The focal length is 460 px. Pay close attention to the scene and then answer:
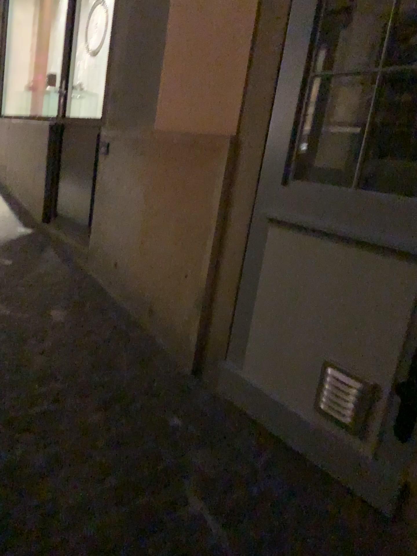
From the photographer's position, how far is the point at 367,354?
1473mm

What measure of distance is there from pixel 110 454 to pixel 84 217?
2.03 m

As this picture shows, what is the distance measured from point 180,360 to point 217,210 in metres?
0.75

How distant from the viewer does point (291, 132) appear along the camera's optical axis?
1.76 metres

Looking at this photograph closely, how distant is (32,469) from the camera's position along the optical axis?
1.50 metres

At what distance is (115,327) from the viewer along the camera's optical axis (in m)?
2.48

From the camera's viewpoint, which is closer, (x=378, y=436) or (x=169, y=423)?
(x=378, y=436)

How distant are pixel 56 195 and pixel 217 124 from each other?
2.11 m

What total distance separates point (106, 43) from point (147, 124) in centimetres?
92

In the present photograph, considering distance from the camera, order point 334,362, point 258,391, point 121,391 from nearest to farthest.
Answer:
1. point 334,362
2. point 258,391
3. point 121,391

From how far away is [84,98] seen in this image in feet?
11.5

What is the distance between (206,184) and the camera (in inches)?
81.5

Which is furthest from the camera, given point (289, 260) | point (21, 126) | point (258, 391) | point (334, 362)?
point (21, 126)

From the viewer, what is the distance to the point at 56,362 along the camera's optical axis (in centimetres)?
208

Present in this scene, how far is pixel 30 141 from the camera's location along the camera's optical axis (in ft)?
13.2

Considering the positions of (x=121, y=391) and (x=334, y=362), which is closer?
(x=334, y=362)

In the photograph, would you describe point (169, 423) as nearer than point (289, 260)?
No

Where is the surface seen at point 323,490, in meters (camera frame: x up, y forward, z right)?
(-0.76, 1.61, 0.40)

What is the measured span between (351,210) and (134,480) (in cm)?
115

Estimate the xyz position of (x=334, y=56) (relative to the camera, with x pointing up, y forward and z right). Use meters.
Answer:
(0.78, 1.67, 0.46)

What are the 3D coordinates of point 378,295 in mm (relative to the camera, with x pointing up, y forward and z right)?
(-73, 1438, 530)

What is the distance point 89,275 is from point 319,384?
1.90 metres

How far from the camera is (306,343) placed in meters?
1.67
